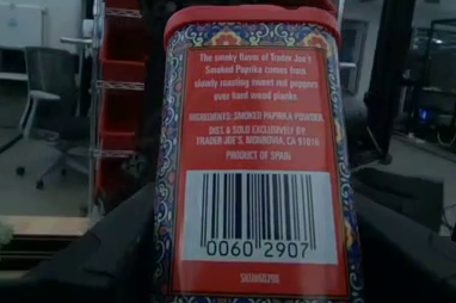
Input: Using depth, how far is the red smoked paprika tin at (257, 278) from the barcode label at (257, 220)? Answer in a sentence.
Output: distance from the red smoked paprika tin at (257, 278) to the barcode label at (257, 220) is roughly 1.1 centimeters
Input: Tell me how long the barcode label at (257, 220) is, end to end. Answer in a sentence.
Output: In the real world, the longest dimension of the barcode label at (257, 220) is about 3.1 centimeters.
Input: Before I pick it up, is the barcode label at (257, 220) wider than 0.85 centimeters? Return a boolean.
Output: True
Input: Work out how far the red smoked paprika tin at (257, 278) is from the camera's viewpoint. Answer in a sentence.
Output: The red smoked paprika tin at (257, 278) has a depth from the camera of 7.6 centimeters.
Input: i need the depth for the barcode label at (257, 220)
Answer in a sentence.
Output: From where the picture was taken, the barcode label at (257, 220) is about 7.9 centimeters away.
